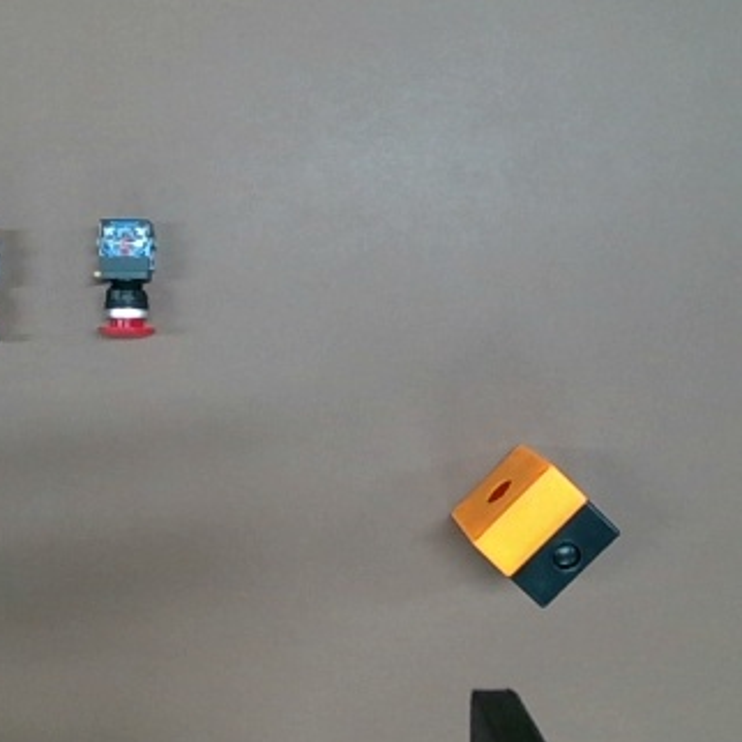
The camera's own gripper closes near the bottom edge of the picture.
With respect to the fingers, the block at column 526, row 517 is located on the right.
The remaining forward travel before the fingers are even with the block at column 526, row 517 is 15.7 in.
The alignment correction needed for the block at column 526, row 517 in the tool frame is 7.1 in right and 2.9 in down.
